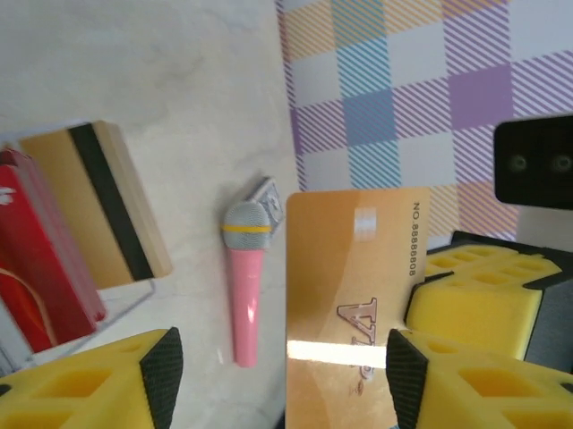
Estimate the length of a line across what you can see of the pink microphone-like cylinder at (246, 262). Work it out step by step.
Actual size ~ 18.3 cm
Edge pixels: (246, 201), (246, 366)
Size in pixels = 366 - 201 = 165 px
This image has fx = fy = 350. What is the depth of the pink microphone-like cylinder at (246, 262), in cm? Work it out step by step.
Distance = focal length * actual size / size in pixels = 350 * 18.3 / 165 = 38.8 cm
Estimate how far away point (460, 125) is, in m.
0.58
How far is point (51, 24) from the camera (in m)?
0.23
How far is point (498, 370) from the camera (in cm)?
6.8
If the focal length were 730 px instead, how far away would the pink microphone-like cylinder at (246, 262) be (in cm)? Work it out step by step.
Distance = focal length * actual size / size in pixels = 730 * 18.3 / 165 = 81.0 cm
